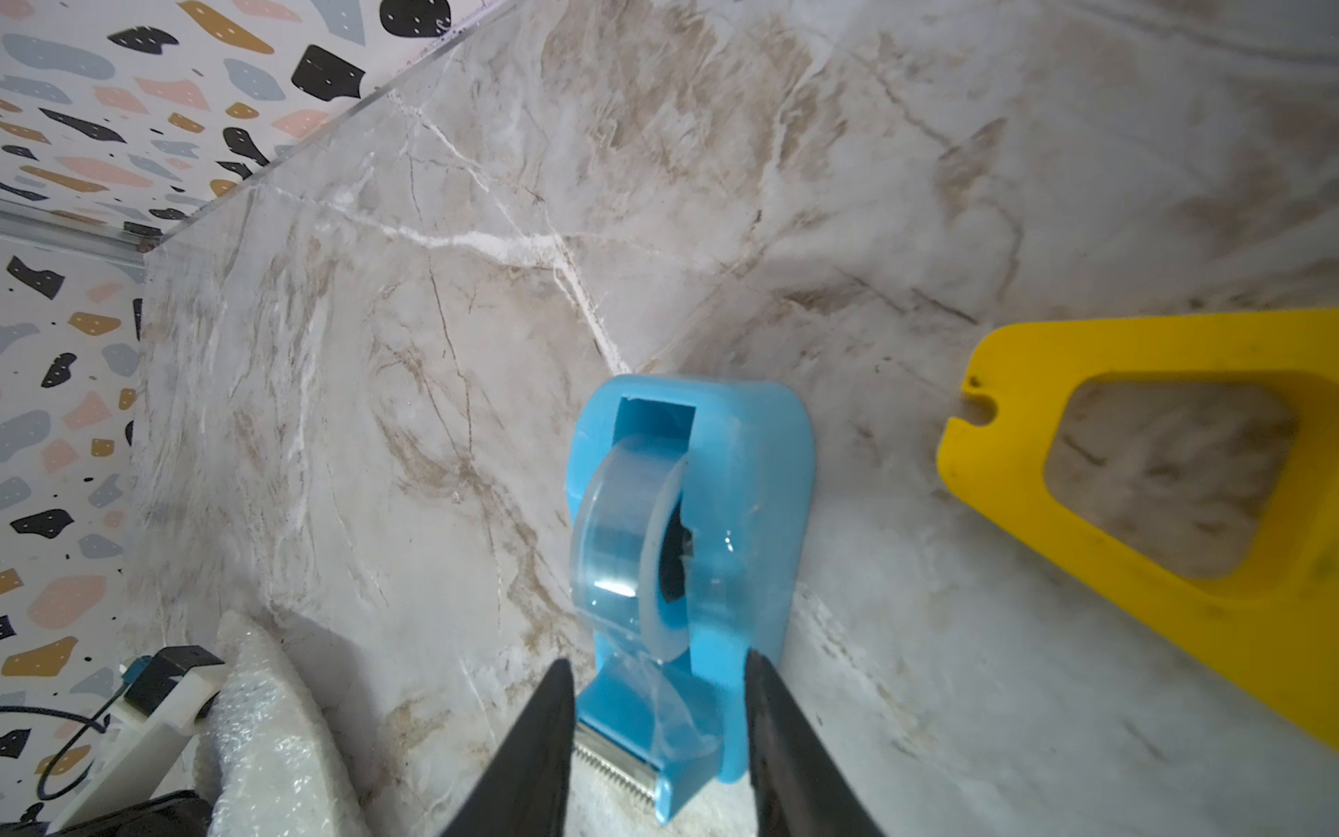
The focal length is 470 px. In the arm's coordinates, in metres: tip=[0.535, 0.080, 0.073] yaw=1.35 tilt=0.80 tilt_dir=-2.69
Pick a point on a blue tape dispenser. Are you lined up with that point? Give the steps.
Blue tape dispenser: at (690, 463)
Spot straight below the gripper: (709, 652)
Error right in the image ≈ 0.003 m
Error up in the image ≈ 0.042 m
Image right, in the arm's axes = (cos(yaw), sin(yaw)) = (cos(1.35), sin(1.35)) = (0.219, 0.976)
Image up, in the arm's axes = (-sin(yaw), cos(yaw)) = (-0.976, 0.219)
Move = error right × image right + error up × image up = 0.003 × (0.219, 0.976) + 0.042 × (-0.976, 0.219) = (-0.040, 0.012) m
New position = tip + move = (0.535, 0.080) + (-0.040, 0.012) = (0.495, 0.092) m
Length of the move = √((-0.040)² + 0.012²) = 0.042 m
Lined up (within 0.02 m)? 0.042 ≥ 0.02, so no
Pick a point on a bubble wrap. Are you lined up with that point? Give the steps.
Bubble wrap: at (286, 792)
Spot straight below the gripper: (709, 652)
Error right in the image ≈ -0.226 m
Error up in the image ≈ -0.099 m
Image right, in the arm's axes = (cos(yaw), sin(yaw)) = (cos(1.35), sin(1.35)) = (0.219, 0.976)
Image up, in the arm's axes = (-sin(yaw), cos(yaw)) = (-0.976, 0.219)
Move = error right × image right + error up × image up = -0.226 × (0.219, 0.976) + (-0.099) × (-0.976, 0.219) = (0.047, -0.242) m
New position = tip + move = (0.535, 0.080) + (0.047, -0.242) = (0.582, -0.162) m
Length of the move = √(0.047² + (-0.242)²) = 0.247 m
Lined up (within 0.02 m)? 0.247 ≥ 0.02, so no
